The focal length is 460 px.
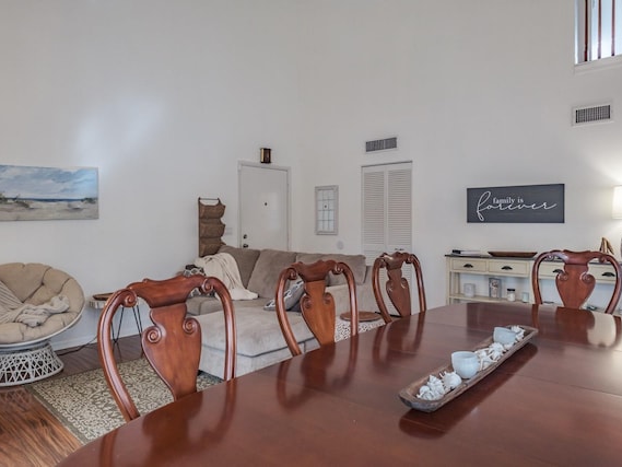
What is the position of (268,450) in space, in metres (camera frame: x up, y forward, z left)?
(-0.42, 0.89, 0.08)

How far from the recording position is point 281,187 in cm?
684

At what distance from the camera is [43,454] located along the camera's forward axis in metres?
2.44

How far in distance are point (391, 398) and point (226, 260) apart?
419 cm

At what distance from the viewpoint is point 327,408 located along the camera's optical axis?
3.55ft

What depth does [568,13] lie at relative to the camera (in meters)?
4.61

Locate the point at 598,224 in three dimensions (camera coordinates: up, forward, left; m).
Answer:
(0.09, 4.48, -2.83)

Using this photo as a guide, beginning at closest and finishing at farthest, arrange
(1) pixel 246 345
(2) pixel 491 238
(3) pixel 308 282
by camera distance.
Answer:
(3) pixel 308 282 → (1) pixel 246 345 → (2) pixel 491 238

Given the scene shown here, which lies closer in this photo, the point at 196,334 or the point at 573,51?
the point at 196,334

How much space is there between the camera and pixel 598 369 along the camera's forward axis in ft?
4.43

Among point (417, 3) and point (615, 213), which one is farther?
point (417, 3)

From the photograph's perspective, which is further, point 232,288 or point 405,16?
point 405,16

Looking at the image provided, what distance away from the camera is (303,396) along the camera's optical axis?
1.16m

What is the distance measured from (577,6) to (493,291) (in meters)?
3.06

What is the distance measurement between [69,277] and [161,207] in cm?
143

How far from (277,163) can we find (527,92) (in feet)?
11.2

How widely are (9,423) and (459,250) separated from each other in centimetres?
446

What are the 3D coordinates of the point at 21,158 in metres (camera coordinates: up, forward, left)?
(0.71, 4.33, 2.74)

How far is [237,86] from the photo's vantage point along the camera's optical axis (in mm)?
6162

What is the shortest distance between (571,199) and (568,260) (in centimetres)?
264

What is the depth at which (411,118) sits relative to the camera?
5.86 metres

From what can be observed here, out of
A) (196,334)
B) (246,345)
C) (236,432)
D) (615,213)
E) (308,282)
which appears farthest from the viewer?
(615,213)

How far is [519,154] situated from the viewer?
5.00 m
